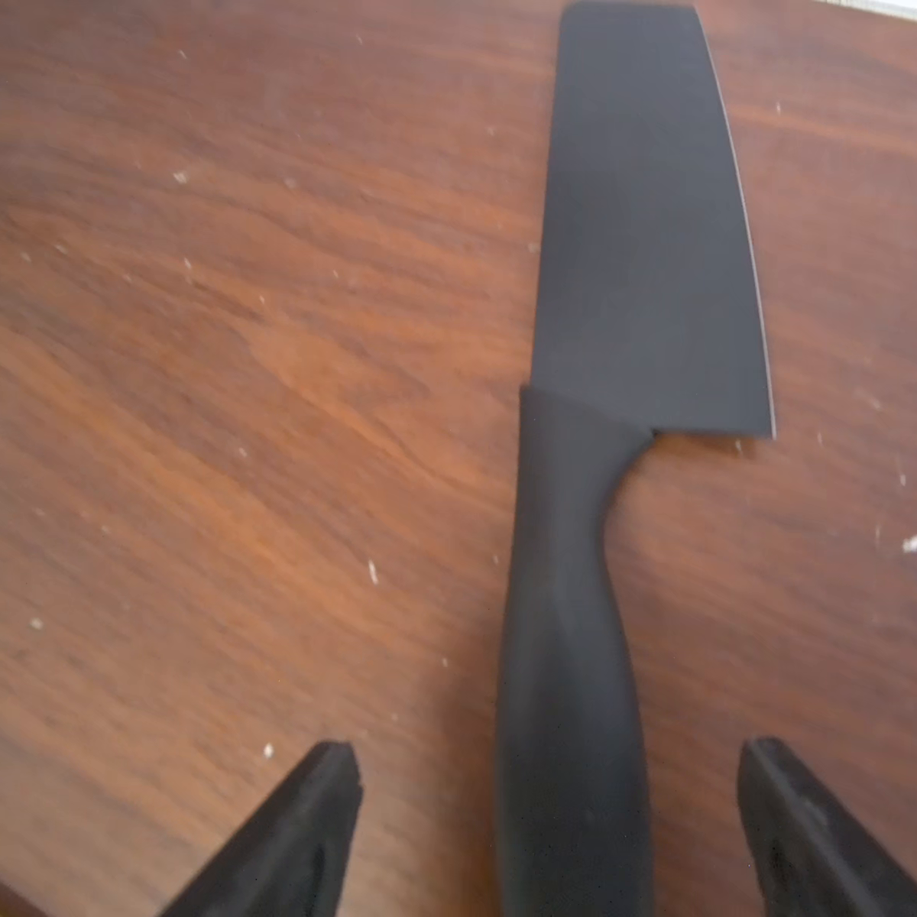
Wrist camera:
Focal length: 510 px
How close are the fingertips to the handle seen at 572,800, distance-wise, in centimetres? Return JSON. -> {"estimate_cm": 1.4}
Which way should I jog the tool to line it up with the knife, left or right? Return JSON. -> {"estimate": "right"}
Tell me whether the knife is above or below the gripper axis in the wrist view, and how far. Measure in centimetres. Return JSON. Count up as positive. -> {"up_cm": 5.4}
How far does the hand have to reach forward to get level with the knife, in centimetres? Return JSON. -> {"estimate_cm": 9.4}
